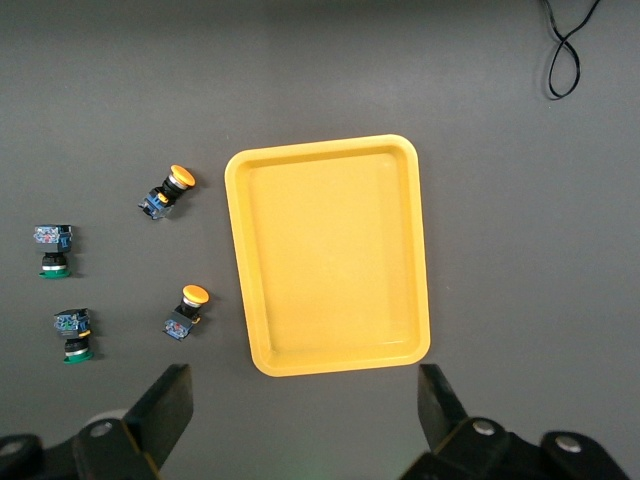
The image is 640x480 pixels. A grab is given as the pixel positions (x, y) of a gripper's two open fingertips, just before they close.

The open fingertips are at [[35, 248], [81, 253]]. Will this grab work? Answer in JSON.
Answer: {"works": true}

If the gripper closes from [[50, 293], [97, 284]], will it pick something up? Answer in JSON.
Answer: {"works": false, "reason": "misses"}

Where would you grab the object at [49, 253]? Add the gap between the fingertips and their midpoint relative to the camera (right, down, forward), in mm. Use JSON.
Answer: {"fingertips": [[37, 256], [84, 245]], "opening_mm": 77, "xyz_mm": [-395, 14, 578]}

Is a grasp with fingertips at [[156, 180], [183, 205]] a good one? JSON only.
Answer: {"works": true}

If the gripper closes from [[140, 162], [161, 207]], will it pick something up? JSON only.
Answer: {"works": false, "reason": "finger_hits_object"}

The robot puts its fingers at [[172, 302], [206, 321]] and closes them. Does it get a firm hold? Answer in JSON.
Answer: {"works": true}

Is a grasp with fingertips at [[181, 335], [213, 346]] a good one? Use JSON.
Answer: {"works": false, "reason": "finger_hits_object"}

